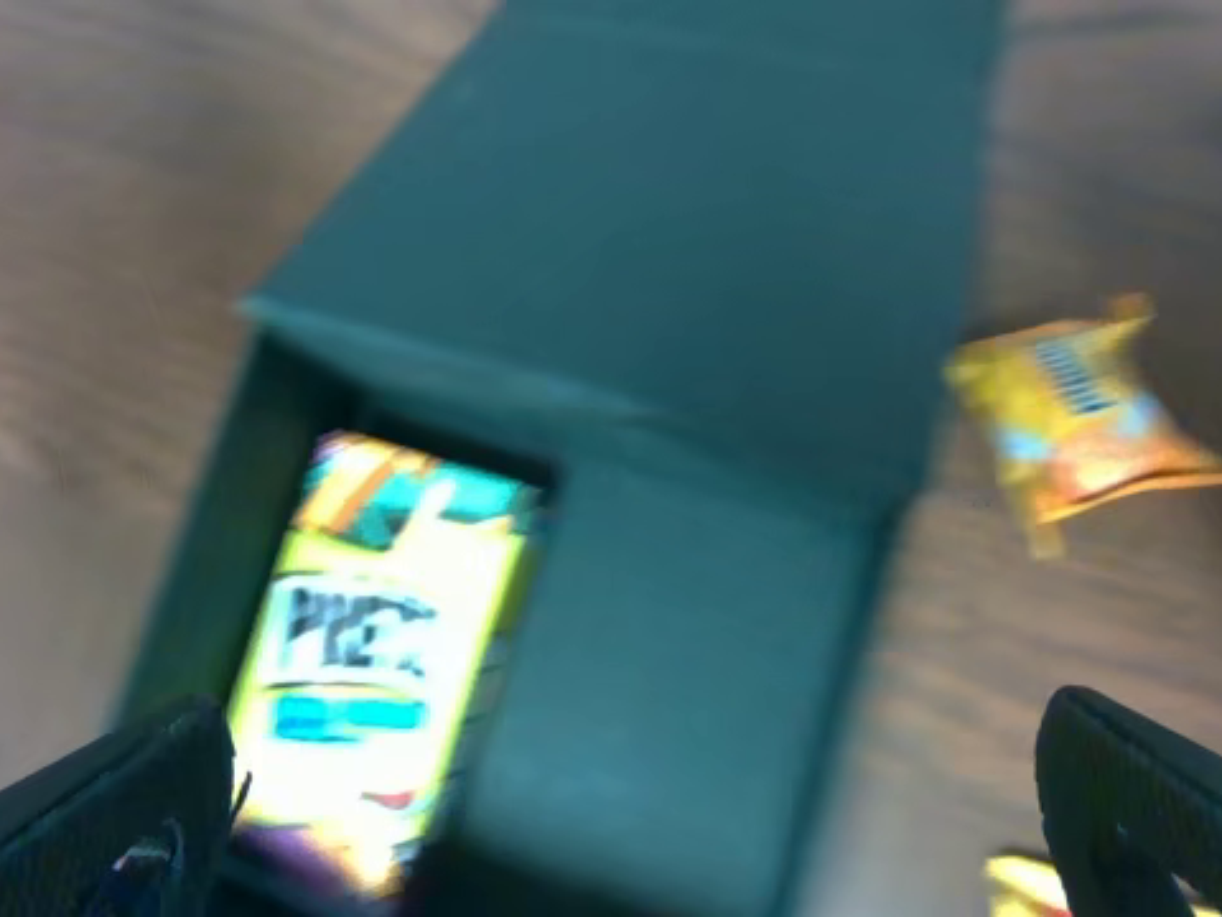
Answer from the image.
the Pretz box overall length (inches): 5
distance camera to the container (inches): 11
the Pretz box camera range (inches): 11
